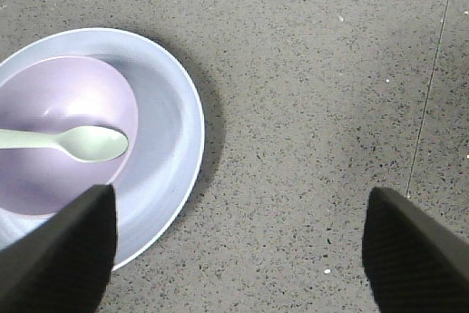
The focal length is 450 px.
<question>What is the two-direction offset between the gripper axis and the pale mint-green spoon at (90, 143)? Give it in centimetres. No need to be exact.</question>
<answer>13 to the left, then 9 down</answer>
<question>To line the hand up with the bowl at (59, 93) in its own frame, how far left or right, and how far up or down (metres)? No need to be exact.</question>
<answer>0.16 to the left, then 0.06 down</answer>
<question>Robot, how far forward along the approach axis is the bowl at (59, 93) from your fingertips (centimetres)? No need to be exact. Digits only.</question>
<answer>27</answer>
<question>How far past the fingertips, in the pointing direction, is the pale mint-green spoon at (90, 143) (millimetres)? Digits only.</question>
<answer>240</answer>
